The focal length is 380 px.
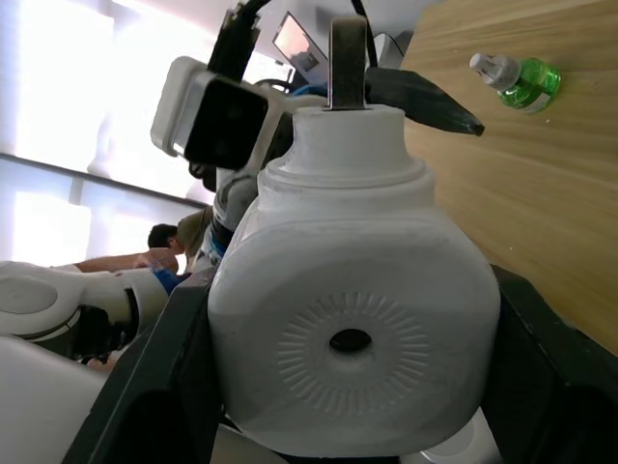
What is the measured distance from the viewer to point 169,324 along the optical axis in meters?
0.070

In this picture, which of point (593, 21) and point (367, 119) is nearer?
point (367, 119)

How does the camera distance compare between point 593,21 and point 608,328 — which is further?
point 593,21

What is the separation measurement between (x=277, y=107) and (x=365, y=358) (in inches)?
5.79

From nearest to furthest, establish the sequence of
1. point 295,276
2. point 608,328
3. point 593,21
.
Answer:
point 295,276 < point 608,328 < point 593,21

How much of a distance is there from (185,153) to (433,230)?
0.130 metres

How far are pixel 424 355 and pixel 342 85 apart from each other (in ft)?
0.185

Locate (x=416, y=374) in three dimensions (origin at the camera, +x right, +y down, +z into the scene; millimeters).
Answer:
(21, 29, 75)

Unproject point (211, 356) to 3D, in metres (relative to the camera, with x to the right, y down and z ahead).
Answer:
(-0.020, 0.025, 0.076)

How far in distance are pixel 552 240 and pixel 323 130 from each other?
29.1 centimetres

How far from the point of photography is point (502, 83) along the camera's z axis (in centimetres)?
32.0

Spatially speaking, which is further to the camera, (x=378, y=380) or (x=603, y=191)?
(x=603, y=191)

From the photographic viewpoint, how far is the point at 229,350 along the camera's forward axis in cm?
7.3

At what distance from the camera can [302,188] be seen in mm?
72

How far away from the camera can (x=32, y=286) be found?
0.277 meters

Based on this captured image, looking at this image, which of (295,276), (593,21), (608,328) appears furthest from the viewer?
(593,21)

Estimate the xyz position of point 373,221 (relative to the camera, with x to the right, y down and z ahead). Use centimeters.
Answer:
(1.1, -0.2, 6.8)

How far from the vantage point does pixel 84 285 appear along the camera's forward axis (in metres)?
0.303

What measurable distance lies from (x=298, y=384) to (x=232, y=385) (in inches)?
0.54

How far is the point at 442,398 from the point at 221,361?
46mm

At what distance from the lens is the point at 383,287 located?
0.225 ft

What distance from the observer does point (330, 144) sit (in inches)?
2.79

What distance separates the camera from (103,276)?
325mm
